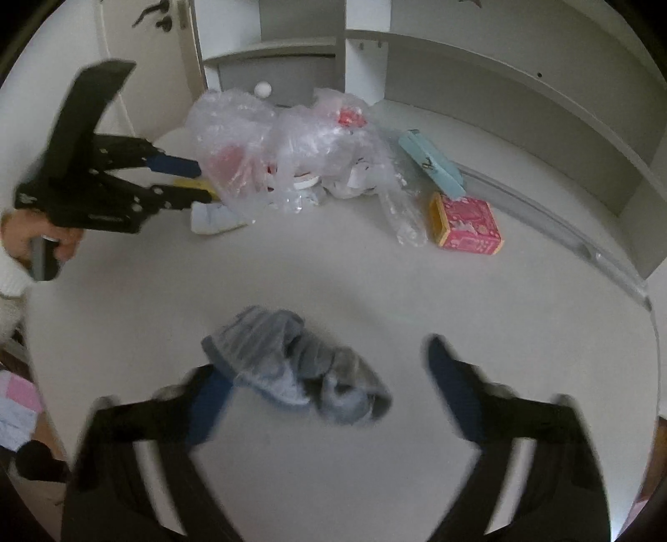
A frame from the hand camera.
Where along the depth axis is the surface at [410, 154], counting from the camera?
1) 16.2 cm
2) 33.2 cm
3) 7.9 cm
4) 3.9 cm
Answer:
1
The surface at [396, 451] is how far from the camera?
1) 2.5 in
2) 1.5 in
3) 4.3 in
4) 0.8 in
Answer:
3
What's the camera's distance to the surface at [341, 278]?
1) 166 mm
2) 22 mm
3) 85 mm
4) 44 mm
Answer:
1
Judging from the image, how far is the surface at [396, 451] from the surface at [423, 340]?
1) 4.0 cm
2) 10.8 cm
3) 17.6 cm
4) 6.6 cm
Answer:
4
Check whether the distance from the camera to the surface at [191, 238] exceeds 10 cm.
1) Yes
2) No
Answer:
1
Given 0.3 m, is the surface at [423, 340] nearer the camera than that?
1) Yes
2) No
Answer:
1
